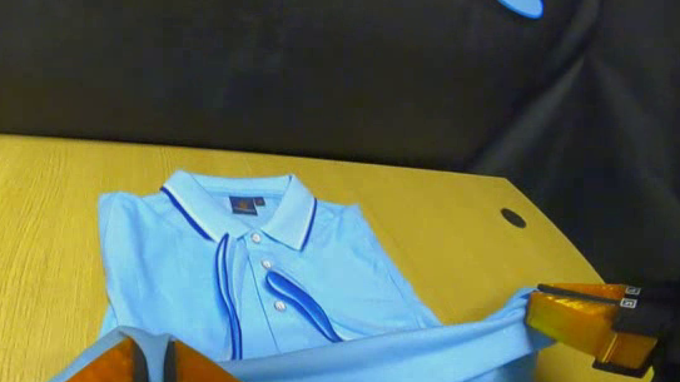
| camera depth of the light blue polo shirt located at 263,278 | 31.2 cm |
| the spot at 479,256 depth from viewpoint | 47.0 cm |
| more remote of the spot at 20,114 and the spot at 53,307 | The spot at 20,114 |
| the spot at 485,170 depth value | 71.9 cm |
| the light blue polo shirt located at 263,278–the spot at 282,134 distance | 25.0 cm |
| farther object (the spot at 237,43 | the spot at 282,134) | The spot at 282,134 |
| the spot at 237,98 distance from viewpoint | 44.7 cm |
